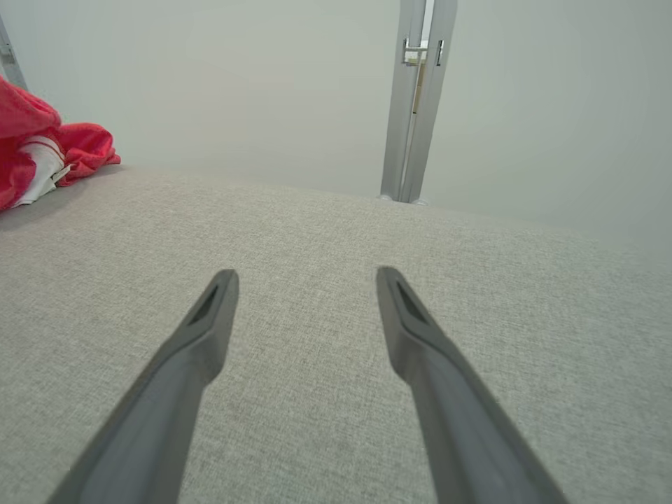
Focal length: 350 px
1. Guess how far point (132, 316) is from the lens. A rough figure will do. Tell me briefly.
In this image, the depth of point (132, 316) is roughly 21 centimetres.
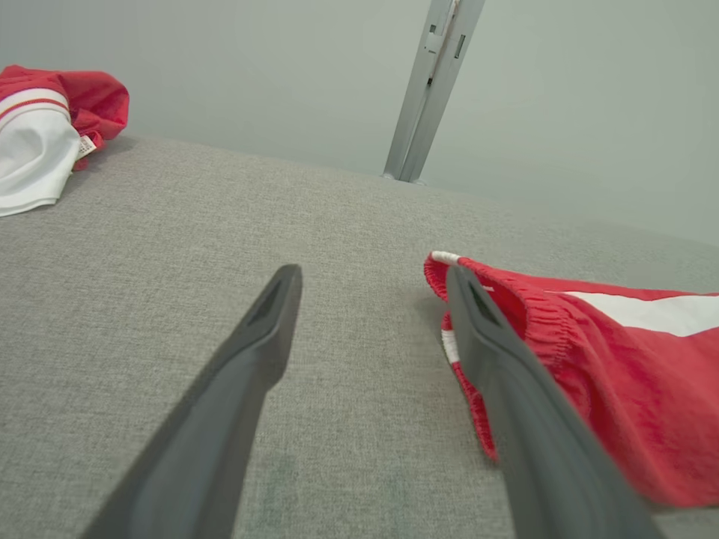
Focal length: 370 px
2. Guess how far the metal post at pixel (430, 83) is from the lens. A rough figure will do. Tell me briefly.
In this image, the depth of the metal post at pixel (430, 83) is roughly 62 centimetres.
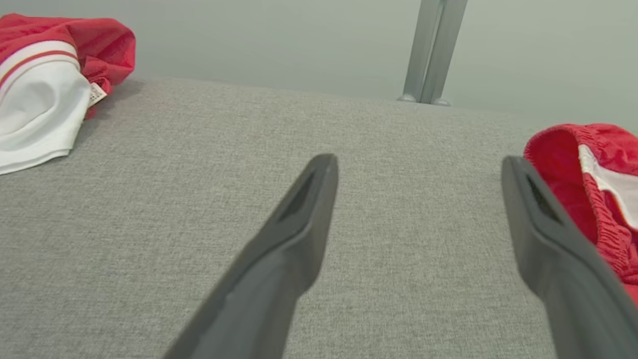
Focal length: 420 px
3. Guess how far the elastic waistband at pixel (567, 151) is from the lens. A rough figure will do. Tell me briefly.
In this image, the depth of the elastic waistband at pixel (567, 151) is roughly 26 centimetres.
